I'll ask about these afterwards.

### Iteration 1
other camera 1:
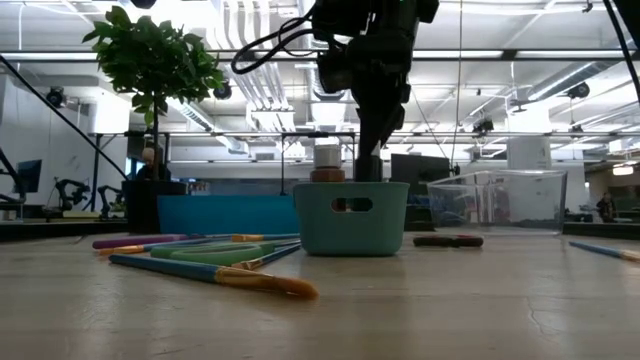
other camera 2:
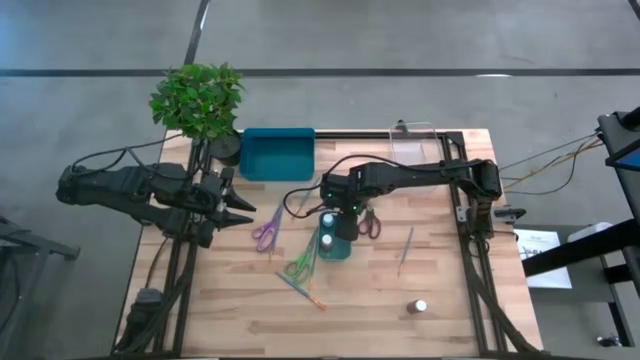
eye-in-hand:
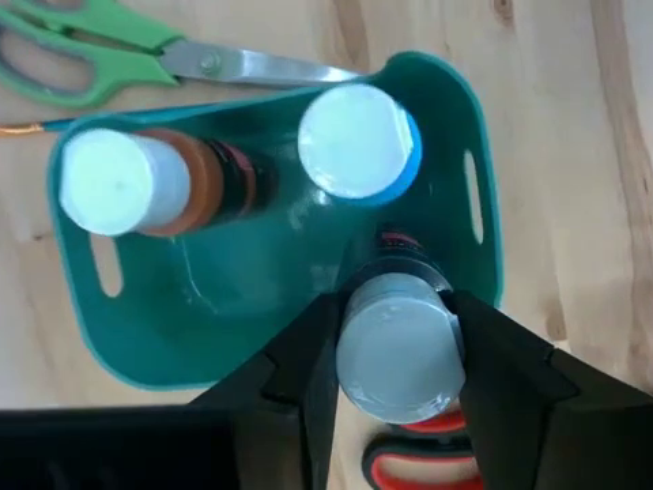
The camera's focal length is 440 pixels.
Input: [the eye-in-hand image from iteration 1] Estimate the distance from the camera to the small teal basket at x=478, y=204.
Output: 15.3 centimetres
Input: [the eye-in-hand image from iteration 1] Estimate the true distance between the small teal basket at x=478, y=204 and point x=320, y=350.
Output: 10.1 centimetres

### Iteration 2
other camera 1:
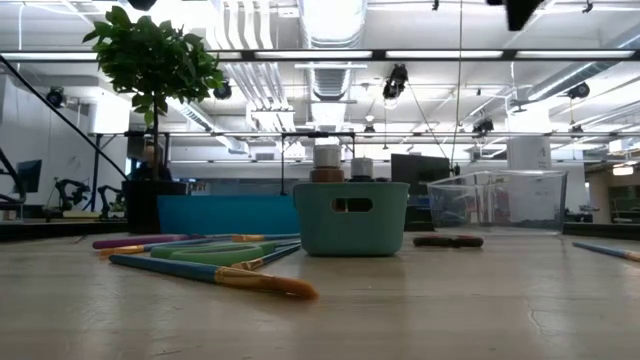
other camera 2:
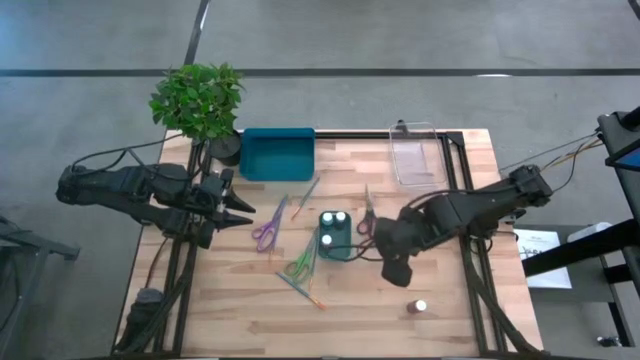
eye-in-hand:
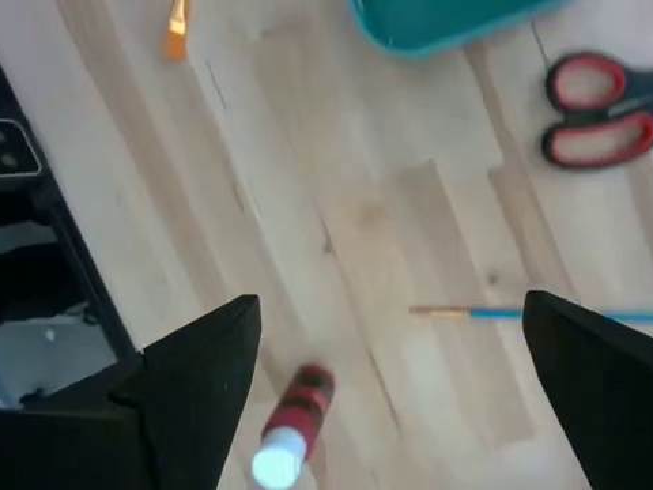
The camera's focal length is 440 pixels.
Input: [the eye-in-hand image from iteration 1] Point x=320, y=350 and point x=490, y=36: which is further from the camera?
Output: point x=490, y=36
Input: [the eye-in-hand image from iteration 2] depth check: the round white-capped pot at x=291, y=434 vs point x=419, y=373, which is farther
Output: point x=419, y=373
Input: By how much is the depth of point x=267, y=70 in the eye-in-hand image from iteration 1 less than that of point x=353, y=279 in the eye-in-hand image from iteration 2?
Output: 12.1 centimetres
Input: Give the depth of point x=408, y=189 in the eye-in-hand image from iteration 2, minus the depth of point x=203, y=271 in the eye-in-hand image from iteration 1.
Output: 8.3 centimetres
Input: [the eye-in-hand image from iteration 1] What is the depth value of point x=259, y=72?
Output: 20.2 centimetres
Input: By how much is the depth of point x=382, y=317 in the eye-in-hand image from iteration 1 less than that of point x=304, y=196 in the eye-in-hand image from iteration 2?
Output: 23.4 centimetres
